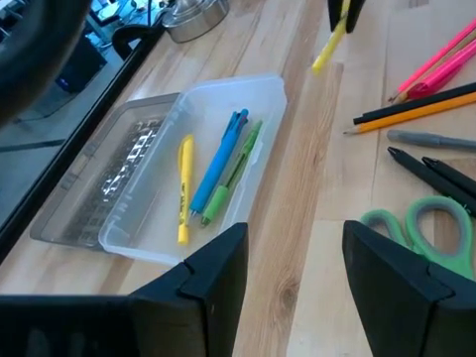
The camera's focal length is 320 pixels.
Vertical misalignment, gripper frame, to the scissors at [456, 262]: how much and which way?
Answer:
That's 2.3 inches down, gripper frame.
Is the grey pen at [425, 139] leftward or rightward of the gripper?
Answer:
Right, judging by the image.
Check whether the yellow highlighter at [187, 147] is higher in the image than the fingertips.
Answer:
Yes.
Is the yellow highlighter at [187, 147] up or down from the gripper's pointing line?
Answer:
To aim directly at the yellow highlighter at [187, 147], the end effector must shift, in its own frame, down.
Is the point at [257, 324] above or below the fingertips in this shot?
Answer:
In the shot, the point at [257, 324] is below the fingertips.
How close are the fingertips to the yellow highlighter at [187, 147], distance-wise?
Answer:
11.0 inches in a straight line.
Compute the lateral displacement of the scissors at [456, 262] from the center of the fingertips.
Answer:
4.2 inches to the right to line up with the scissors at [456, 262].
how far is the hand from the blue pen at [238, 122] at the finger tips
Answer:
That's about 10.3 inches.
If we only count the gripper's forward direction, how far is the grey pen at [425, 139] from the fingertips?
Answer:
Roughly 6.2 inches ahead of the tips.
